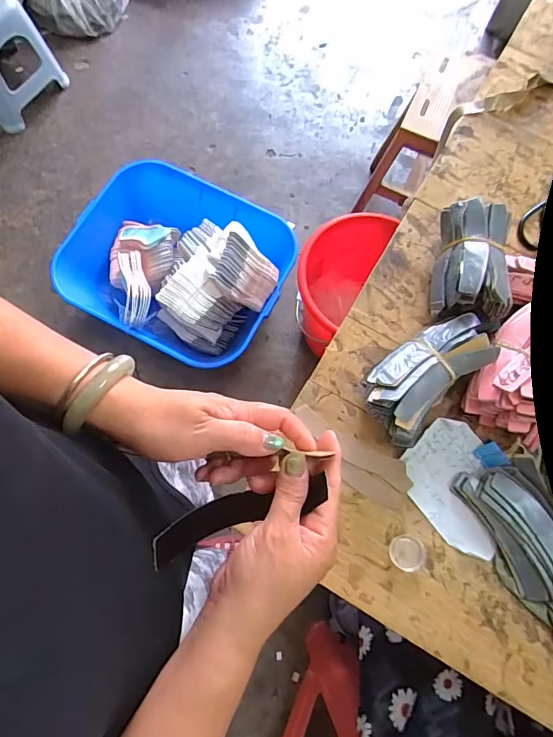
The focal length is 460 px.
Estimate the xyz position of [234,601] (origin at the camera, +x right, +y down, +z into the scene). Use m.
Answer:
(-0.027, 0.150, 0.294)

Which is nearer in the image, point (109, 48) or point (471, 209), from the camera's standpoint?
point (471, 209)

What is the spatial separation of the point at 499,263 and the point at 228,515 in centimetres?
52.9

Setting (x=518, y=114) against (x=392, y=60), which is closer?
(x=518, y=114)

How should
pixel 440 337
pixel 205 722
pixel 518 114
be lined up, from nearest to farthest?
1. pixel 205 722
2. pixel 440 337
3. pixel 518 114

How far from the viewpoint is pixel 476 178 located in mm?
792

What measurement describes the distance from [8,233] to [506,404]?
1.534 meters

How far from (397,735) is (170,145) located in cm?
165.4

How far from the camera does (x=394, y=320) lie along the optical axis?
71.0cm

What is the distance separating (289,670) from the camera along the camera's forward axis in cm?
115.9

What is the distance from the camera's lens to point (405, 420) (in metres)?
0.585

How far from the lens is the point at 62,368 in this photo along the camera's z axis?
12.78 inches

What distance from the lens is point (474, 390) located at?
640 millimetres

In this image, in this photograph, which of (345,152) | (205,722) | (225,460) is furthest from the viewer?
(345,152)

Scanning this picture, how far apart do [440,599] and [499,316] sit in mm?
399

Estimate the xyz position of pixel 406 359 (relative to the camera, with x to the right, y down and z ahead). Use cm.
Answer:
(17.5, -1.2, 61.7)

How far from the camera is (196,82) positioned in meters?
1.676

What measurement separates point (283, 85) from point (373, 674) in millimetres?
1804

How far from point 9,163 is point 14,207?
177 mm

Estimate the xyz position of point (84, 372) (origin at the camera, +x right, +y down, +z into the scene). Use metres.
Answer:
(-0.139, 0.003, 0.331)

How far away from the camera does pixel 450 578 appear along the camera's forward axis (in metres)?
0.603

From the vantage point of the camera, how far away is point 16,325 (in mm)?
322
